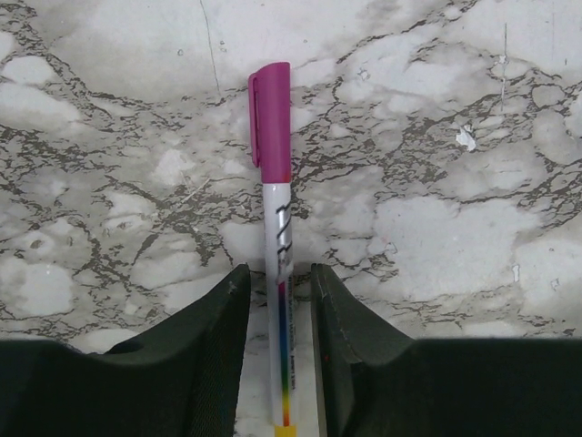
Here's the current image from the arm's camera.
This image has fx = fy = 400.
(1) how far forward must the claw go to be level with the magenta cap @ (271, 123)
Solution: 3.2 centimetres
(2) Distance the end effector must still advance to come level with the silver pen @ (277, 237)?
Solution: 0.5 centimetres
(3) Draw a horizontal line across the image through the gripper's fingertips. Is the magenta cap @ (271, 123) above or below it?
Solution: above
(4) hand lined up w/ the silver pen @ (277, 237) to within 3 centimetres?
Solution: yes
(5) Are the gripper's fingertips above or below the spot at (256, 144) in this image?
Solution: below
